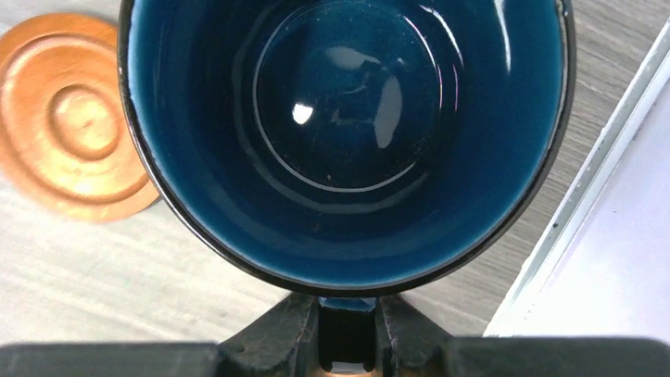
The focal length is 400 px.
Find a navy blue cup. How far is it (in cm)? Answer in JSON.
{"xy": [348, 122], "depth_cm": 15.3}
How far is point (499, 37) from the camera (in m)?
0.112
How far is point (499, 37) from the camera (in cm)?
11.2
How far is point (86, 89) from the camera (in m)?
0.212
